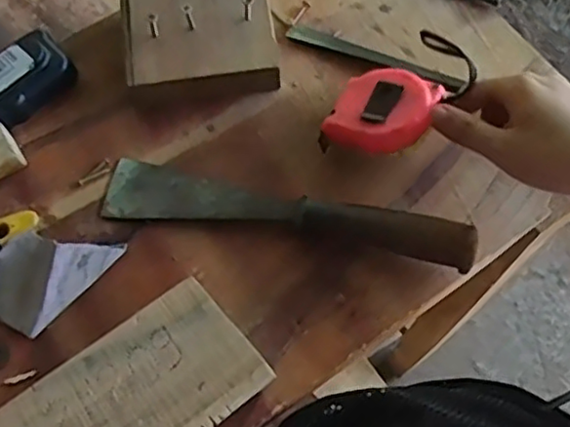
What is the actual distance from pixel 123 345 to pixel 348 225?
0.522 feet

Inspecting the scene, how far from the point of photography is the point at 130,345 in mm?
387

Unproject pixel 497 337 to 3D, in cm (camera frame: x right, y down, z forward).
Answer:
(43.5, 25.5, 131.7)

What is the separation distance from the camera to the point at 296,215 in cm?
42.6

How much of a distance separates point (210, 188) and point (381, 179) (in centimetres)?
12.0

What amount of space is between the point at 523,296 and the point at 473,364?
0.613ft

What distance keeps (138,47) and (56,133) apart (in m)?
0.088

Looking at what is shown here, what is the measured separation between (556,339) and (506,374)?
13.7 centimetres

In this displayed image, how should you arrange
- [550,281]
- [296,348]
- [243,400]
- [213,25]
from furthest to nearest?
[550,281], [213,25], [296,348], [243,400]

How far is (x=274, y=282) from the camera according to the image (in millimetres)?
425

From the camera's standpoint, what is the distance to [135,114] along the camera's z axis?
18.95 inches

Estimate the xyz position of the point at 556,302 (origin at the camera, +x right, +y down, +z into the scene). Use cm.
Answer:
(57.0, 18.7, 134.7)

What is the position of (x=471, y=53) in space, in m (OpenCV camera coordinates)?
(0.148, -0.127, 0.509)

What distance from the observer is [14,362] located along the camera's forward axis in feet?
1.334

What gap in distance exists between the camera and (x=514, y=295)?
134.9 cm

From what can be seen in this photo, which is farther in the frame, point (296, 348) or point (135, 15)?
point (135, 15)

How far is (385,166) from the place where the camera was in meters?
0.455

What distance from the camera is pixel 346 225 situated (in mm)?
420

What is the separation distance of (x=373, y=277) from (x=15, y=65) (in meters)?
0.295

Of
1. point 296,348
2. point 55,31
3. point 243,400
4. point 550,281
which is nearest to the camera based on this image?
point 243,400

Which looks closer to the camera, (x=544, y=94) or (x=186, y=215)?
(x=544, y=94)

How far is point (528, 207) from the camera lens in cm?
44.6

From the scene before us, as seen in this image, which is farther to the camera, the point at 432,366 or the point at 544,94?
the point at 432,366
